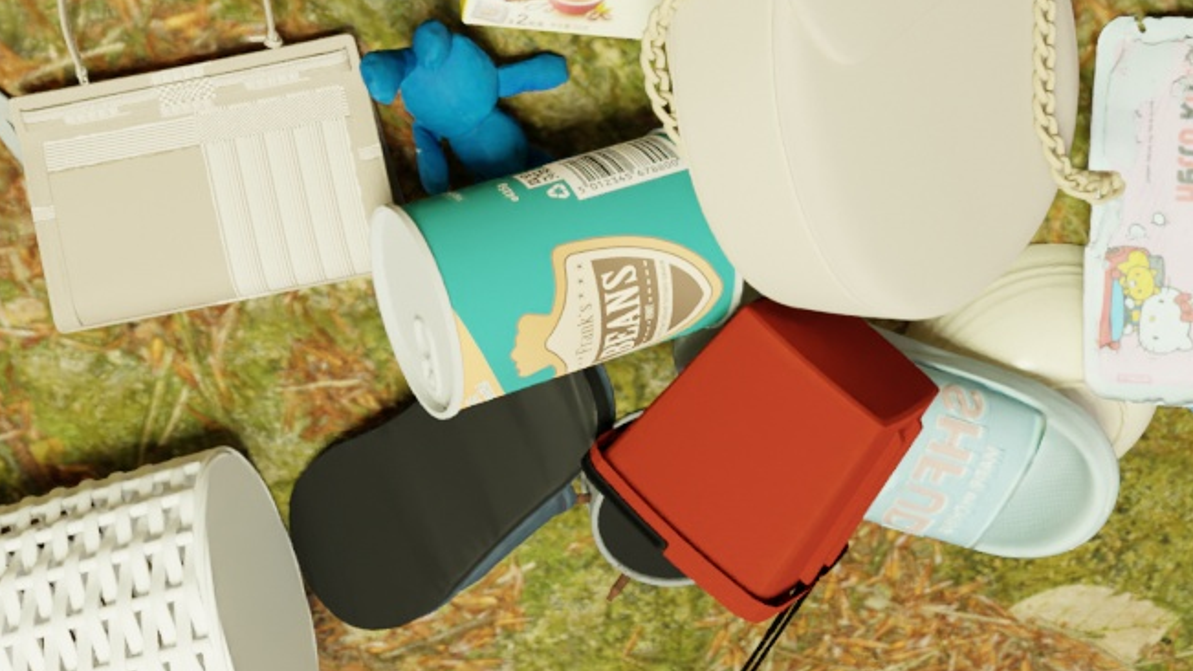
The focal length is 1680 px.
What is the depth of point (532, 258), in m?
0.731
